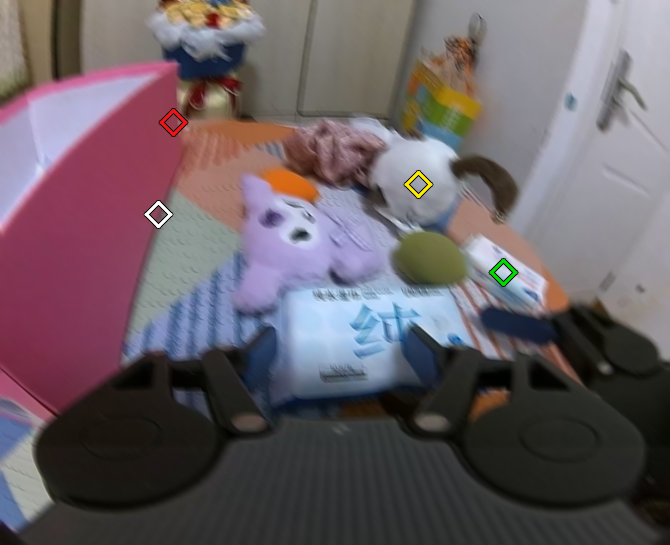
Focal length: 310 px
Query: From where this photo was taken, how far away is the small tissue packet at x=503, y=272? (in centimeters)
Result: 22.5
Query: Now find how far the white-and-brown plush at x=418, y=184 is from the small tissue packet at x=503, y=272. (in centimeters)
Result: 9.8
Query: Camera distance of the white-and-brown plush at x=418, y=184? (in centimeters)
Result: 22.7
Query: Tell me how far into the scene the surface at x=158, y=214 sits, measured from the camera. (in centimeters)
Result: 22.0
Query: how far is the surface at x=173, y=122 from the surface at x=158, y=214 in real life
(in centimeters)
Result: 9.2
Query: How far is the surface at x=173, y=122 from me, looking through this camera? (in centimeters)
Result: 23.9
